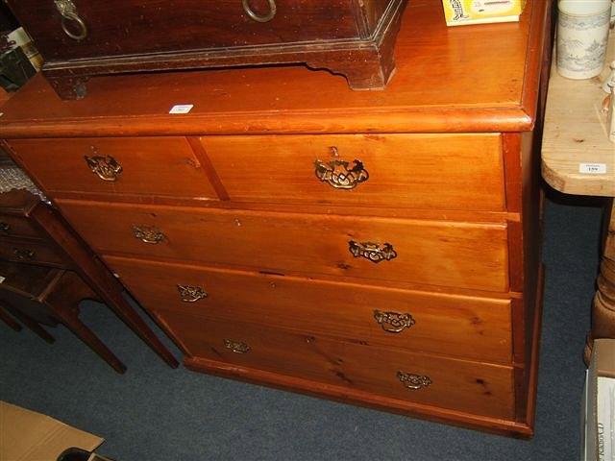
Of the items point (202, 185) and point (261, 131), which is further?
point (202, 185)

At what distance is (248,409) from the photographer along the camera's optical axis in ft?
5.74

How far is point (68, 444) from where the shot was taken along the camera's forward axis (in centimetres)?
163

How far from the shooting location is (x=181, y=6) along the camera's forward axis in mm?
831

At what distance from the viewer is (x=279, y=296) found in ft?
4.15

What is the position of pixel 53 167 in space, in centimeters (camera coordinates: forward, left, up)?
(115, 57, 14)

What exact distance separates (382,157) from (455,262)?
0.27 m

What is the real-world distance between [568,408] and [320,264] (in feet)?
2.98

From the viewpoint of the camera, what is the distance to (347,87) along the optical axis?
83 cm

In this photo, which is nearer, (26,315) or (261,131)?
(261,131)

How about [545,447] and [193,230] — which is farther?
[545,447]

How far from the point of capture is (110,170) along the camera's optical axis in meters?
1.08

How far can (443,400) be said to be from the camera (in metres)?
1.43

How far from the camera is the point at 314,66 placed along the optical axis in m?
0.81

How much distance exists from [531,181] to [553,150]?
0.50 ft

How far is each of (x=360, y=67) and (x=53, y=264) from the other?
121cm

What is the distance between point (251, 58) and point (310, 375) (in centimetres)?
107

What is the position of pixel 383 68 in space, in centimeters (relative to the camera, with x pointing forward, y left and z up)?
(78, -12, 25)

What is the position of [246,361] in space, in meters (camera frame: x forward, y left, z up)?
(1.70, 0.20, -0.43)

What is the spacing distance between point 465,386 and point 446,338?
0.24m

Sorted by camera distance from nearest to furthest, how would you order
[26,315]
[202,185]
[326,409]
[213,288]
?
[202,185], [213,288], [326,409], [26,315]

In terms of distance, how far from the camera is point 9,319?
7.28 ft

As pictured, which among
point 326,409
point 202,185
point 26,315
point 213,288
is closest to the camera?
point 202,185
